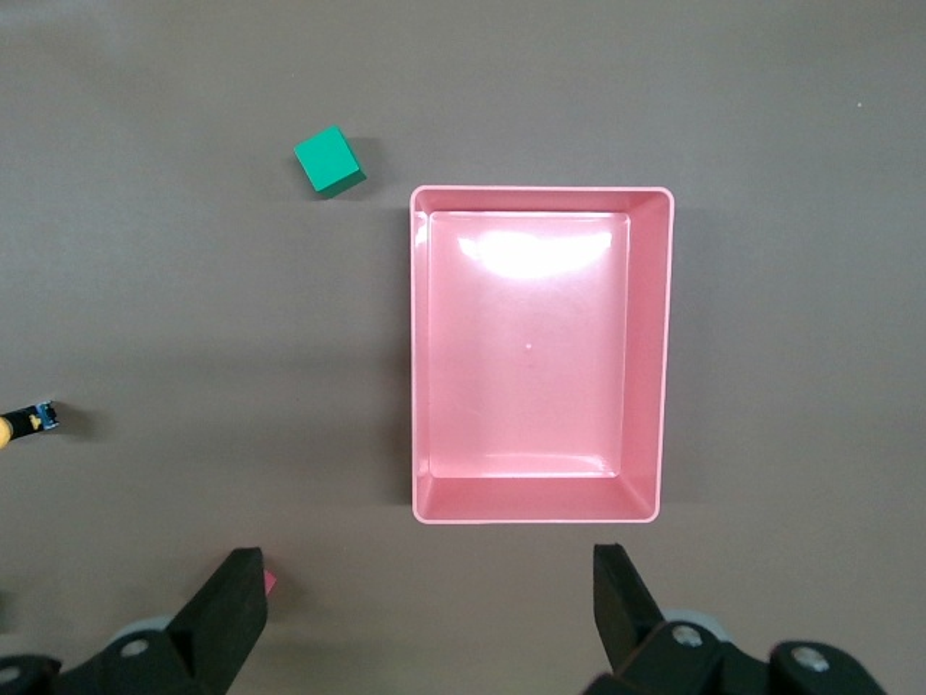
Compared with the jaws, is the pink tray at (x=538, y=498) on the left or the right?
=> right
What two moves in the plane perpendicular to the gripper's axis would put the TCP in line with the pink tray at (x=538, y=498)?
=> 9.1 cm right, 14.4 cm down
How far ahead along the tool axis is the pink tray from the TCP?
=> around 40.7 cm
